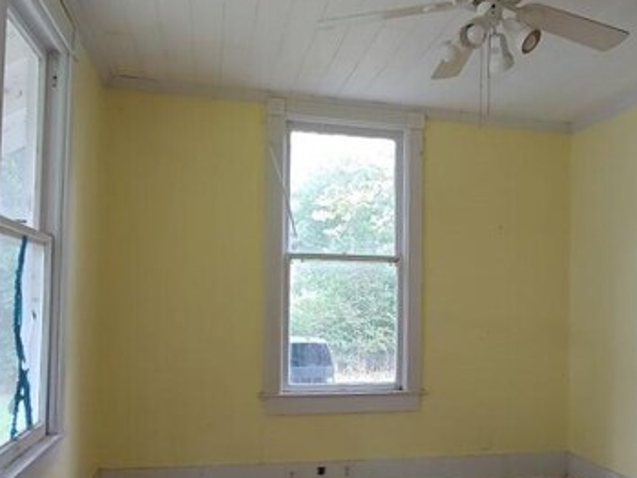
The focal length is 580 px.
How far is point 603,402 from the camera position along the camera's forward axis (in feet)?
11.8

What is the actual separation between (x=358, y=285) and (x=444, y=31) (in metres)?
1.67

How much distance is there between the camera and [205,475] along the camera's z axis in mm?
3533

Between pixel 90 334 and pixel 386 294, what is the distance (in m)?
1.84

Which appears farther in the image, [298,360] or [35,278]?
[298,360]

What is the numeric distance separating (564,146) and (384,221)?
145 cm

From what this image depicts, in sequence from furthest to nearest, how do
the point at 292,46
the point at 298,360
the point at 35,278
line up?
the point at 298,360 → the point at 292,46 → the point at 35,278

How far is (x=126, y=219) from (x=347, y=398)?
1776 mm

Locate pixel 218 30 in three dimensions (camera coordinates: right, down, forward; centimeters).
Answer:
(-48, -101, 302)

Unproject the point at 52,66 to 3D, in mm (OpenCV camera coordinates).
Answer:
(-1174, -750, 2763)

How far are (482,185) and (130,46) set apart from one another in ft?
7.74

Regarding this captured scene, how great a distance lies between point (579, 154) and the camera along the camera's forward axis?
13.3ft

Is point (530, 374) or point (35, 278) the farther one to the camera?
point (530, 374)

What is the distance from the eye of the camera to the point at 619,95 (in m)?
3.57

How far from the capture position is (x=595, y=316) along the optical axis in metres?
3.75

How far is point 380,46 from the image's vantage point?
3.07 m

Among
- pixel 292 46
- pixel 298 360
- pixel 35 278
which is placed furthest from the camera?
pixel 298 360

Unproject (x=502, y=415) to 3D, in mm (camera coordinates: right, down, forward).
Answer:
(1293, 1236, 3875)

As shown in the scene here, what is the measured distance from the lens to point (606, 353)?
3.61m

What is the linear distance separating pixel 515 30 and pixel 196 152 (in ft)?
6.99

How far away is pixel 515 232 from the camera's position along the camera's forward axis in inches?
159

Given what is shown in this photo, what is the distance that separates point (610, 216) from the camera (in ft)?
12.1

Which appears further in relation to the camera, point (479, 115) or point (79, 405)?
point (479, 115)
